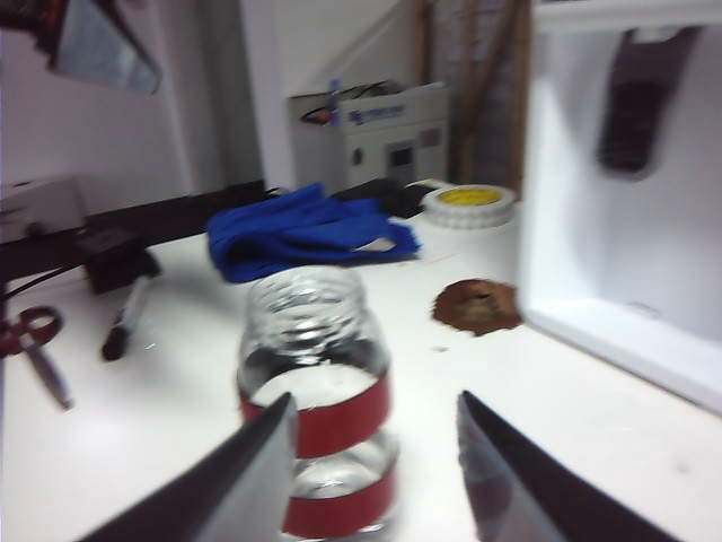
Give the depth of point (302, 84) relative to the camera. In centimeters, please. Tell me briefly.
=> The camera is separated from point (302, 84) by 197.5 cm.
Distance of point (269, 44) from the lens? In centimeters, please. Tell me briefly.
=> Point (269, 44) has a depth from the camera of 192.3 cm.
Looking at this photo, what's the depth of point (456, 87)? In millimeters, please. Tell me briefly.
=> In this image, the depth of point (456, 87) is roughly 2011 mm.
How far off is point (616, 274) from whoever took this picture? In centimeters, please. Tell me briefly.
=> The distance from the camera to point (616, 274) is 37.2 cm.
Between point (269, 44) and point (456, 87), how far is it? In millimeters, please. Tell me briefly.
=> A string stretched from point (456, 87) to point (269, 44) would measure 731 mm.
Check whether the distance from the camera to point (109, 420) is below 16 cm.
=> no
